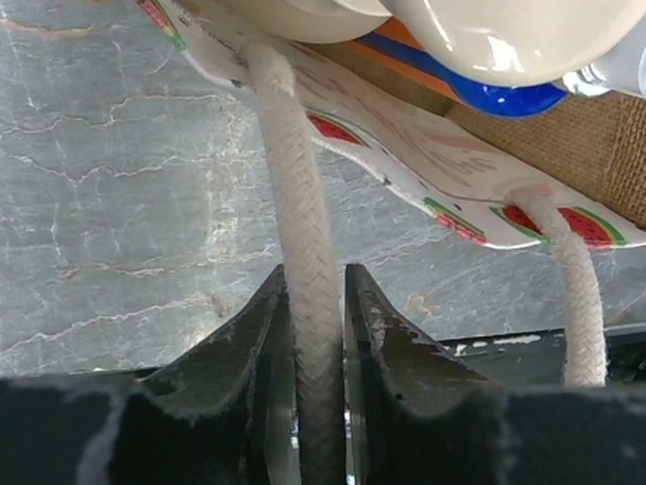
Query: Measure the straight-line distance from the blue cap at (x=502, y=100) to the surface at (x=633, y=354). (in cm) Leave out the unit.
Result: 44.4
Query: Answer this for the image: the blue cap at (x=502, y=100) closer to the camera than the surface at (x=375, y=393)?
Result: no
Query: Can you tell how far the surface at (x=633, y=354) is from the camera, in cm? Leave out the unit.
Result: 51.2
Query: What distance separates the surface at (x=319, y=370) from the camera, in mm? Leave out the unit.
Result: 94
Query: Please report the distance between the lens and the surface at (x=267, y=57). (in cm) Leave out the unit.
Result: 13.3
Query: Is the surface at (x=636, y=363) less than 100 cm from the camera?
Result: yes
